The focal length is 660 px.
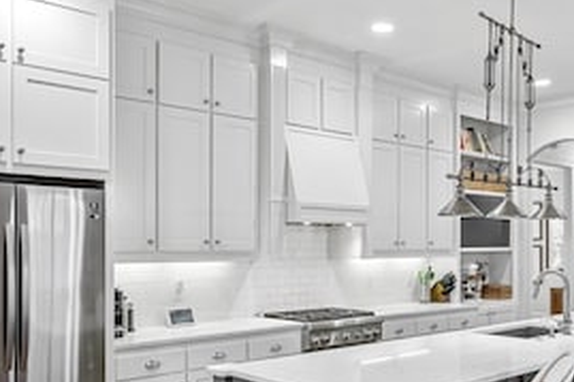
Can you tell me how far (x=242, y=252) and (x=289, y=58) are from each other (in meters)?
1.46

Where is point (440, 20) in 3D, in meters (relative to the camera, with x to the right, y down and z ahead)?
(1.04, -1.14, 4.39)

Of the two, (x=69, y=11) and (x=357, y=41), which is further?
(x=357, y=41)

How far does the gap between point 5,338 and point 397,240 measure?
10.8 ft

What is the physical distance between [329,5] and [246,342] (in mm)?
2192

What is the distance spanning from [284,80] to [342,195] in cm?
95

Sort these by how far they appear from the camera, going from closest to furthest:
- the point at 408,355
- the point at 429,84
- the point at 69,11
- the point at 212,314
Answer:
the point at 408,355 → the point at 69,11 → the point at 212,314 → the point at 429,84

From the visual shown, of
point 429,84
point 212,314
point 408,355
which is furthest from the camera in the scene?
point 429,84

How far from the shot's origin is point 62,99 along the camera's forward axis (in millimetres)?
3551

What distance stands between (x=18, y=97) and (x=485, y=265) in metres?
4.82

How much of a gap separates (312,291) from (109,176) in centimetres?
218

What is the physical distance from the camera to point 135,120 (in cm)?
416

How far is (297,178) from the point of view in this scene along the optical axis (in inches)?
188

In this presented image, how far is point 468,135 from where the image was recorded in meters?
6.52

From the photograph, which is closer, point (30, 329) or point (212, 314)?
point (30, 329)

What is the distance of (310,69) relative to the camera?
5047mm

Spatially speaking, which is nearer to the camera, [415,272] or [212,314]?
[212,314]

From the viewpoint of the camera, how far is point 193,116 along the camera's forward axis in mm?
4422

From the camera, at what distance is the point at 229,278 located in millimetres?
4761

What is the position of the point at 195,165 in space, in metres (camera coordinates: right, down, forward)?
(-0.57, -0.16, 4.40)

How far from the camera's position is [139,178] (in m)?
4.16

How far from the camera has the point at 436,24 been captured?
14.7 ft

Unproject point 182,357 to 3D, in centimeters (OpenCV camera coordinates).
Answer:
(-59, 97, 388)
